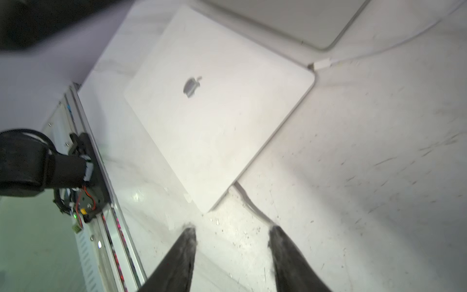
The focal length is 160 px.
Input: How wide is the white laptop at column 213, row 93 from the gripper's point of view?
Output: 22.0cm.
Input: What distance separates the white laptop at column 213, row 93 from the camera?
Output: 25.6cm.
